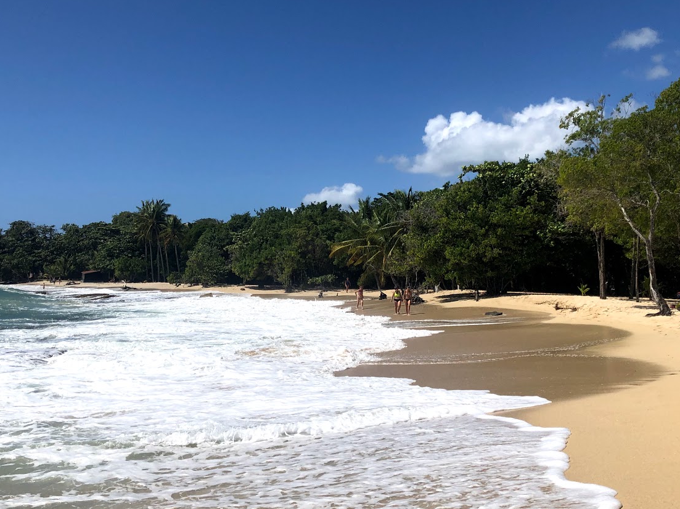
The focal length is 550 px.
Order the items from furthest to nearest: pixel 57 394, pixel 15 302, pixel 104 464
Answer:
pixel 15 302 > pixel 57 394 > pixel 104 464

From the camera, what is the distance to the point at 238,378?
415 inches

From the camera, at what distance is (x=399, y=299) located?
91.5ft

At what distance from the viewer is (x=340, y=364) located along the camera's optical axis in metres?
12.3

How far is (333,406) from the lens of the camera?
8.06 m

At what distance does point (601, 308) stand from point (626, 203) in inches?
170

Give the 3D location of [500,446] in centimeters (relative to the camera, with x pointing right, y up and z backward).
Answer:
(169, -202, -580)

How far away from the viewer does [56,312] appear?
112 feet

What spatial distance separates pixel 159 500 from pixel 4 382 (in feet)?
24.4

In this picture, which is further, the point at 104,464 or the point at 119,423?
the point at 119,423

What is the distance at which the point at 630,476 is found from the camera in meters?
4.62

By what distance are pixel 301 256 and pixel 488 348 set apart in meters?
43.8

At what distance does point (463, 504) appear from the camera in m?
4.24

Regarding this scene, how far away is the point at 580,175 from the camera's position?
21775mm

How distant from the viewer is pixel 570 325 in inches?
752

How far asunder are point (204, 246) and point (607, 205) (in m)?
58.7

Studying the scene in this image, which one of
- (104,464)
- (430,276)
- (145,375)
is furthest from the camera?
(430,276)

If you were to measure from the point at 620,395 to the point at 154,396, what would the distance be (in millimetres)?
7196

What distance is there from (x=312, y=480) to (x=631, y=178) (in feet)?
62.7

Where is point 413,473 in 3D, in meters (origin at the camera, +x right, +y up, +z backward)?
(0.68, -2.02, -5.07)

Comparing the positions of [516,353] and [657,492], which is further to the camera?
[516,353]

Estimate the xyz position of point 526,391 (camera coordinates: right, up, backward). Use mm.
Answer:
(2958, -2181, -8778)

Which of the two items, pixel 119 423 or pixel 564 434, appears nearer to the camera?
pixel 564 434
